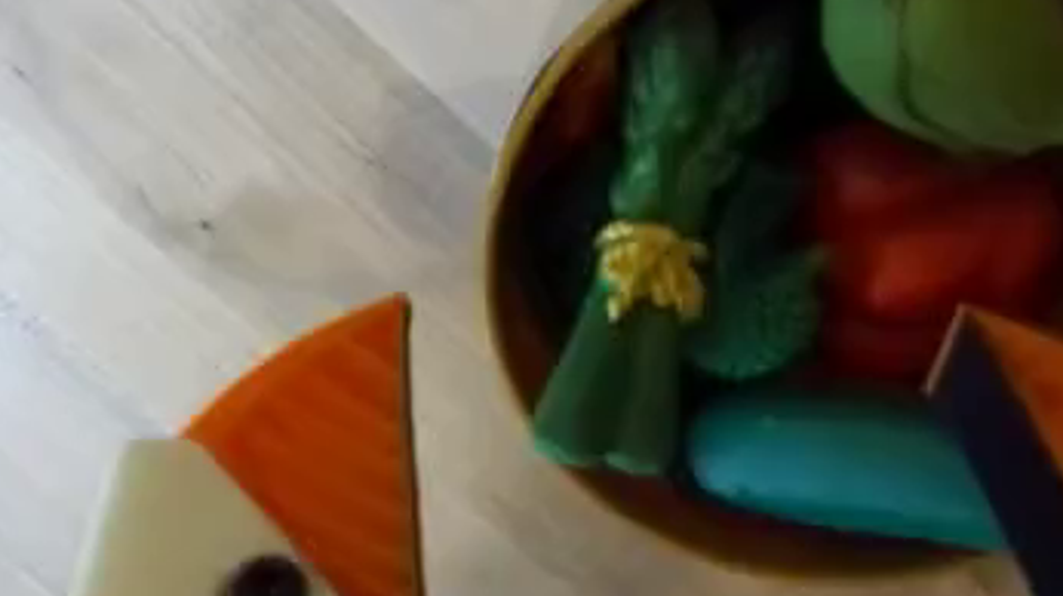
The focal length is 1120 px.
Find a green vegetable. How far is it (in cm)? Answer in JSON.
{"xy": [824, 459], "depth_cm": 23.2}
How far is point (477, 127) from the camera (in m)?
0.317
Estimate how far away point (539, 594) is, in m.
0.361
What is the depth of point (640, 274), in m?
0.235
